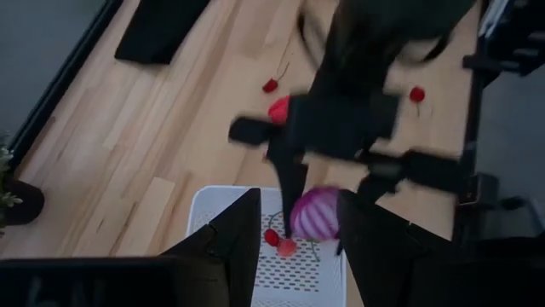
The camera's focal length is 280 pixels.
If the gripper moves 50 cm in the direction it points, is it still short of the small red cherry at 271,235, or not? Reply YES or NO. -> NO
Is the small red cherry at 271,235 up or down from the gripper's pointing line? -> down
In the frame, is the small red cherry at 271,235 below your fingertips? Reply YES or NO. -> YES
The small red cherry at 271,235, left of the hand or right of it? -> left
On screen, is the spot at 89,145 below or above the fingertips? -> above
